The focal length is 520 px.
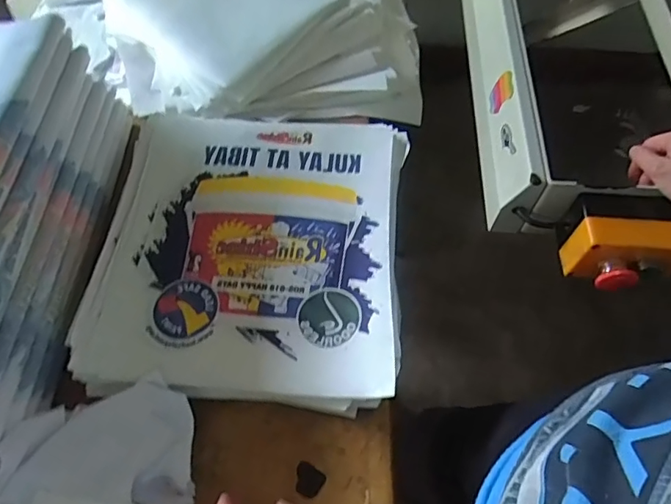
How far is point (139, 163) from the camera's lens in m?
0.720

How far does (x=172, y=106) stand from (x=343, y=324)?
44.5 cm

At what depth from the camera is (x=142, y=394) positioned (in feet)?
1.783

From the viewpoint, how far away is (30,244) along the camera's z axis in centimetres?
57.5

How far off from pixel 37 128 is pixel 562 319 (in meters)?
1.229

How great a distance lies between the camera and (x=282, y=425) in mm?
575

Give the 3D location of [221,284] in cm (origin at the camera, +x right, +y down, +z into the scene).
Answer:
(-13.6, 3.9, 62.5)

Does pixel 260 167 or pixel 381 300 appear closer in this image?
pixel 381 300

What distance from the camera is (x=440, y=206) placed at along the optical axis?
142.5 cm

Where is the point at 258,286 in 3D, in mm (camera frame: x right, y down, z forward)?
(-92, 41, 628)

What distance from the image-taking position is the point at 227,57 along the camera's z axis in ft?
2.746

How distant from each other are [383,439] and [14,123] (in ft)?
1.715

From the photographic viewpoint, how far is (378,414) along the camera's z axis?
1.911 feet

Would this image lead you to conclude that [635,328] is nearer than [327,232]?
No

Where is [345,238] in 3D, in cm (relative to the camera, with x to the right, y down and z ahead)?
(1.3, -1.7, 66.1)

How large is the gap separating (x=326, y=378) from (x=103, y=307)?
26.9 centimetres

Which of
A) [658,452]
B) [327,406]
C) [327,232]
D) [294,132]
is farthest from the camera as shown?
[294,132]

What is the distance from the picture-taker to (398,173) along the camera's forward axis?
716 mm

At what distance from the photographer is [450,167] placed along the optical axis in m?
1.413

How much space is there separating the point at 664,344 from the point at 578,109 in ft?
2.599

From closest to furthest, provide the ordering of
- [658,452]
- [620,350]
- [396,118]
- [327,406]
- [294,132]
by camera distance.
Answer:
[658,452] → [327,406] → [294,132] → [396,118] → [620,350]

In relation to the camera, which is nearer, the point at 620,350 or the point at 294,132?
the point at 294,132

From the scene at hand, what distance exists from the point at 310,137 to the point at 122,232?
0.284 metres
